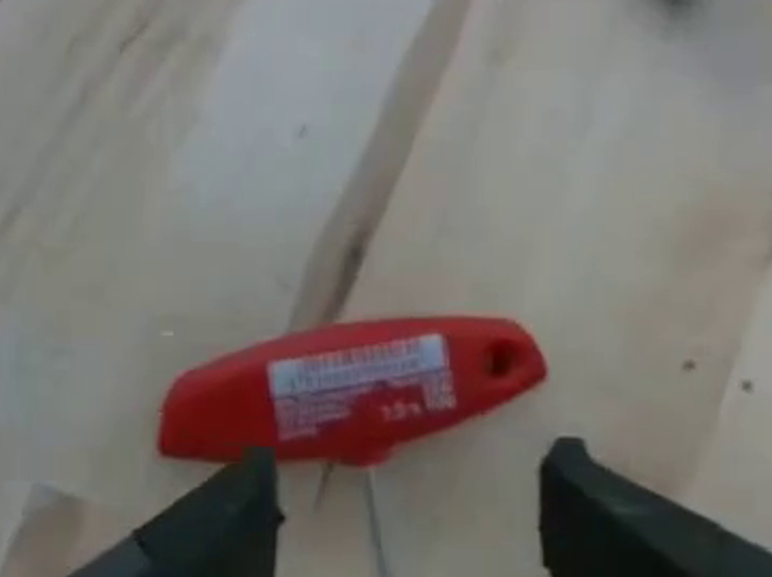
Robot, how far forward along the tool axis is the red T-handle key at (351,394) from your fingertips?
Something like 25mm.
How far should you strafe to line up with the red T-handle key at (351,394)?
10mm to the left to line up with the red T-handle key at (351,394).
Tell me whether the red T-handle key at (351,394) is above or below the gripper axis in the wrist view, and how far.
It's 4mm up.
